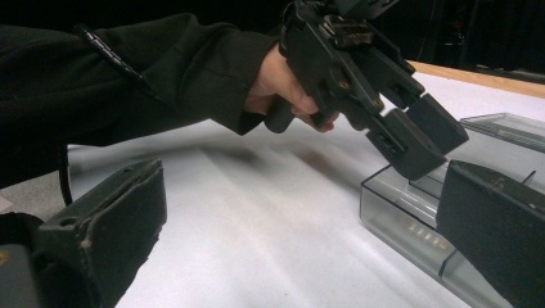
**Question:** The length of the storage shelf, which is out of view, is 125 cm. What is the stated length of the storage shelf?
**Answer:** The stated length of the storage shelf is 125 cm.

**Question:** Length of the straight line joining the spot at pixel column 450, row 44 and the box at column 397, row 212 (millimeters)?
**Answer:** 1570

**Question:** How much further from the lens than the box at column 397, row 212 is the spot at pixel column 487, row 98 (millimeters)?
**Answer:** 185

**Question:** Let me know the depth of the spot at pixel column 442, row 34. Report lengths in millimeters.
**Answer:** 1354

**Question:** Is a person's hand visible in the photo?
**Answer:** Yes, a person's hand is visible holding a dark device.

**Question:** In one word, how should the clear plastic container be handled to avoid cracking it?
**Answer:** Gently

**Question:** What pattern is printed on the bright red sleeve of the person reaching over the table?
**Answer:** The sleeve is black, not red.

